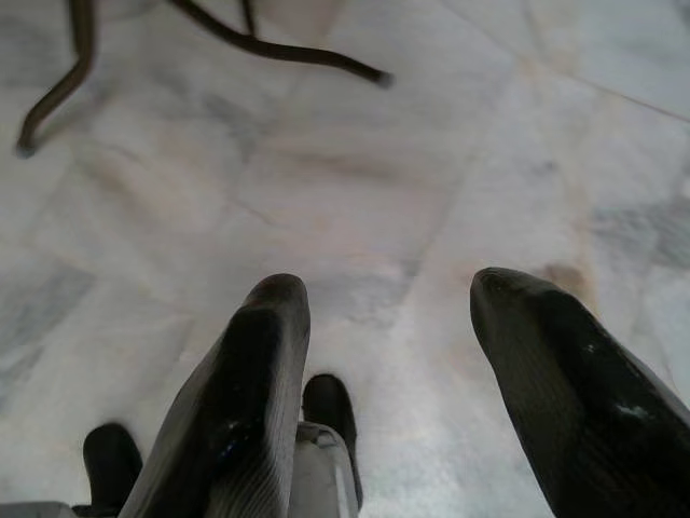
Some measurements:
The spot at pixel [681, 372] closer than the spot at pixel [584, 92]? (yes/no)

yes

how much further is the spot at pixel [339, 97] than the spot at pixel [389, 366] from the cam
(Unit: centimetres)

about 15.2 centimetres

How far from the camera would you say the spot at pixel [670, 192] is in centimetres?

about 72.3 centimetres

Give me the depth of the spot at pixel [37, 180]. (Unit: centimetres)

about 76.2 centimetres

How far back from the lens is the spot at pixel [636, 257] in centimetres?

about 68.3 centimetres

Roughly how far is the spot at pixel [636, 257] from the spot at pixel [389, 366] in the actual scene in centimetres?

about 42.8 centimetres

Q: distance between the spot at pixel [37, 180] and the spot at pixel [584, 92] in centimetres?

about 100.2 centimetres

